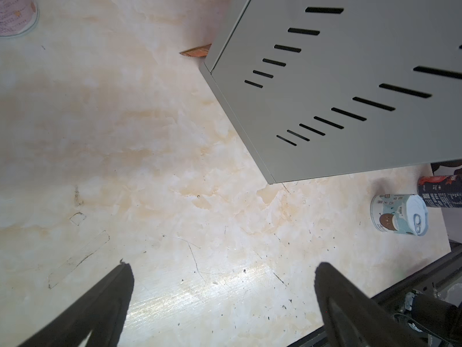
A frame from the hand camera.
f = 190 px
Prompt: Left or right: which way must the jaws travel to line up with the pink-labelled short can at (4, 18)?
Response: left

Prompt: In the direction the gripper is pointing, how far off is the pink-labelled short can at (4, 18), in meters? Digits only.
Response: 0.187

